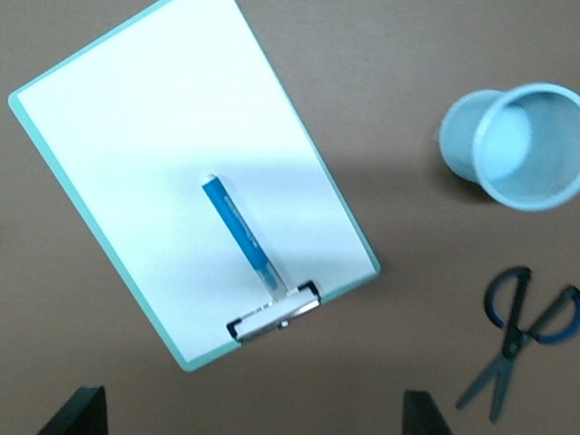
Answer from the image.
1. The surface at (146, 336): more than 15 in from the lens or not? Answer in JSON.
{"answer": true}
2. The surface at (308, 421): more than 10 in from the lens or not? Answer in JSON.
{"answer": true}
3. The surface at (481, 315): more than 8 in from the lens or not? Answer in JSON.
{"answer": true}
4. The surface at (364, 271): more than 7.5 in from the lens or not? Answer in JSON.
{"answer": true}
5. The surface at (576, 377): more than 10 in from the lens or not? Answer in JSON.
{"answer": true}
